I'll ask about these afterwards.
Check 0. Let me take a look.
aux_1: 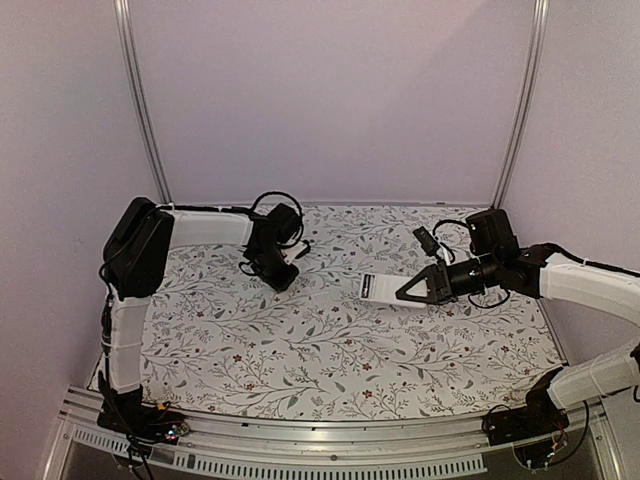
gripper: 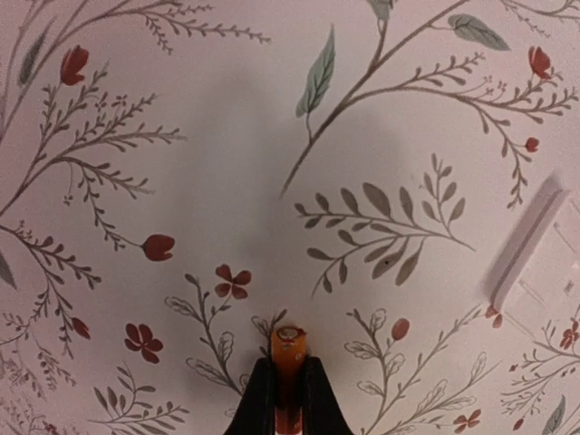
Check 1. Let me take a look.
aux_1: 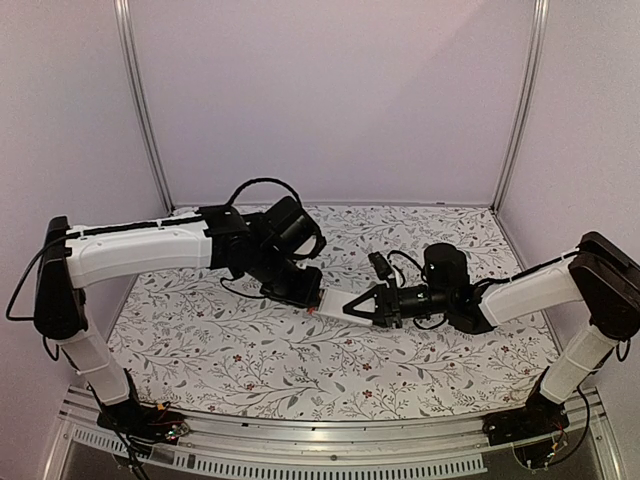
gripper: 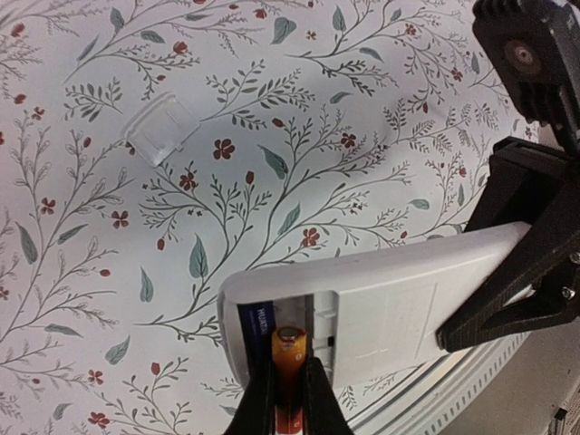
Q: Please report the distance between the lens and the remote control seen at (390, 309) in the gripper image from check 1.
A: 89 millimeters
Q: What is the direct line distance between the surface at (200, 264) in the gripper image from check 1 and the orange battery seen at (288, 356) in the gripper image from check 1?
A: 151 millimeters
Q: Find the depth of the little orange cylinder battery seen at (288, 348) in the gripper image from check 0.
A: 86 millimeters
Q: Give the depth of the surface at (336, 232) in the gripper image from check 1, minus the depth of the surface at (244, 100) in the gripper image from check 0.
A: 167 millimeters
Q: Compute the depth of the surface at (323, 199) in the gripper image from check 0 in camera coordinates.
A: 86 millimeters
